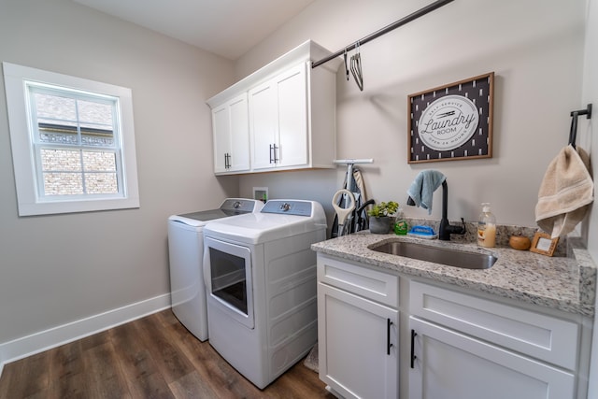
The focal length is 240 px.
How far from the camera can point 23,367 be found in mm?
1702

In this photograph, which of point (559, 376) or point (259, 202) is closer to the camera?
point (559, 376)

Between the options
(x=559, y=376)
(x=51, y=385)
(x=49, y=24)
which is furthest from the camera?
(x=49, y=24)

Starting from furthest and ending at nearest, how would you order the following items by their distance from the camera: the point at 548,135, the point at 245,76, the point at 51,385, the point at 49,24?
the point at 245,76, the point at 49,24, the point at 51,385, the point at 548,135

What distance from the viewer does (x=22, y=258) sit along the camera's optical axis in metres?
1.82

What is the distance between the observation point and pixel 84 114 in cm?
210

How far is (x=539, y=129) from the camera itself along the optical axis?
114cm

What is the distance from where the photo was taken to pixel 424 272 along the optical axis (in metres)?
0.93

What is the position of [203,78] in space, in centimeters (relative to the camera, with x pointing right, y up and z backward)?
(-112, 141, -275)

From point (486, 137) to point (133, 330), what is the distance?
10.1 ft

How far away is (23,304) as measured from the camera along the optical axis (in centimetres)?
183

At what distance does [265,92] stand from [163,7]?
1.14m

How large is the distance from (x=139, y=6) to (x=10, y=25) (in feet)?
2.92

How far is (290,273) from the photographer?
162 centimetres

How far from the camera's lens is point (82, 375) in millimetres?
1629

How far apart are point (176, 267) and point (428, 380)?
2099 millimetres

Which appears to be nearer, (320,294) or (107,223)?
(320,294)

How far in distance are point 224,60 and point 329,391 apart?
136 inches

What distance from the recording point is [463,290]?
863 millimetres

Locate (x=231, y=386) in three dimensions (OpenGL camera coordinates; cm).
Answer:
(-43, -119, -151)

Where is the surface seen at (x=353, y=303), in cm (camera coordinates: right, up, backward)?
(28, -53, -121)

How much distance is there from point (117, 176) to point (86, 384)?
165 centimetres

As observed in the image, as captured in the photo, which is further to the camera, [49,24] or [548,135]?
[49,24]
